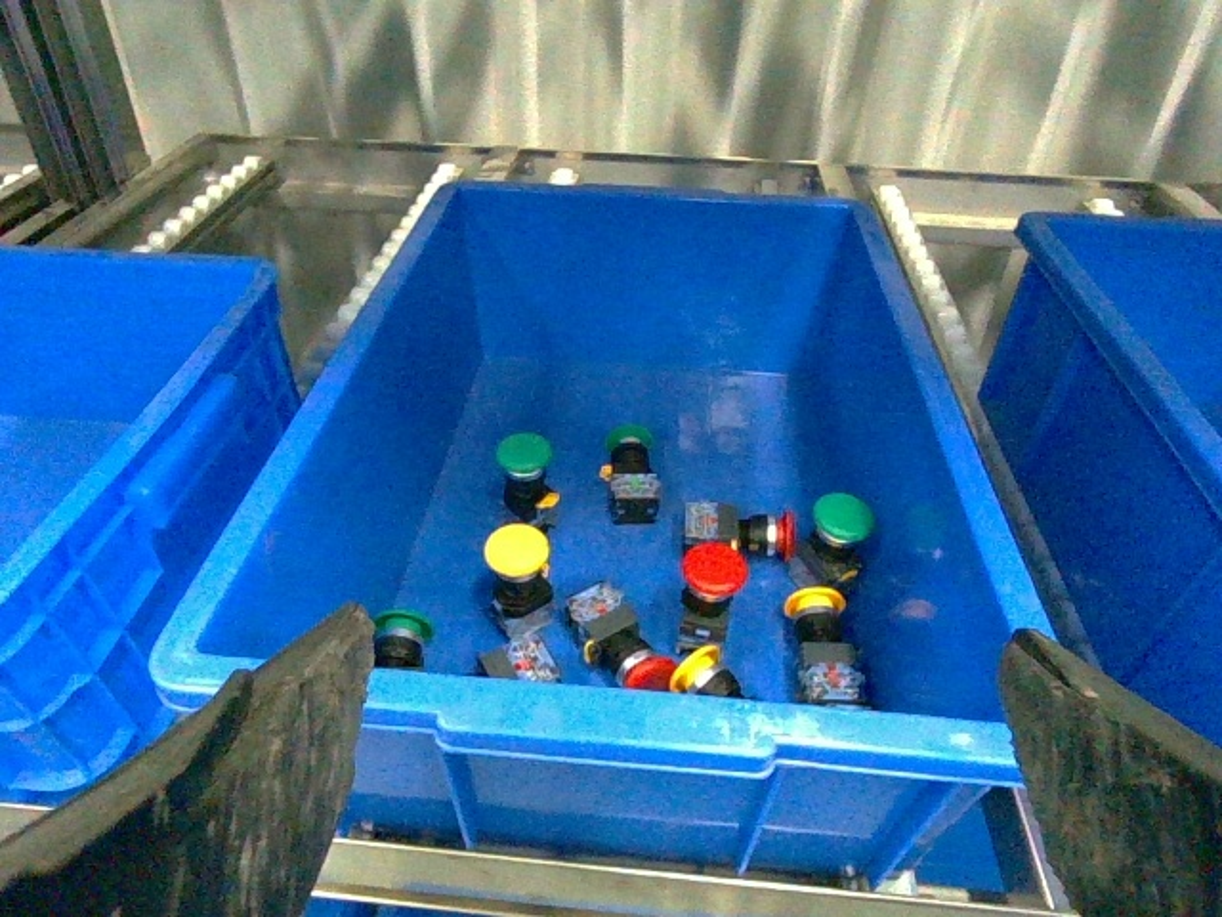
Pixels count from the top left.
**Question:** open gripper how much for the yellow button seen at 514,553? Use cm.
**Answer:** Somewhere near 3.9 centimetres.

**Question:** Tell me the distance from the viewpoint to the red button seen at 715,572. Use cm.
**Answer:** Roughly 46.0 centimetres.

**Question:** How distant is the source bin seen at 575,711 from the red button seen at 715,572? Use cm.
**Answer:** Roughly 20.0 centimetres in a straight line.

